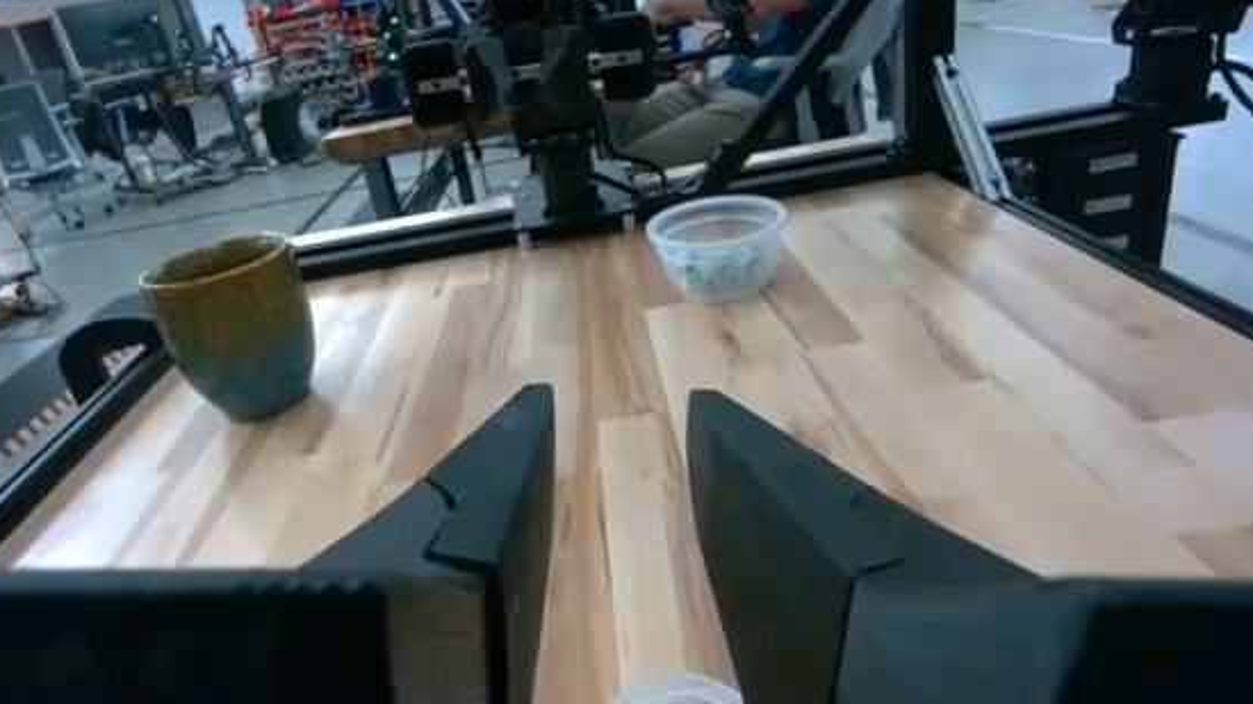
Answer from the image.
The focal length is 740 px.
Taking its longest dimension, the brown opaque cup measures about 13.0 cm.
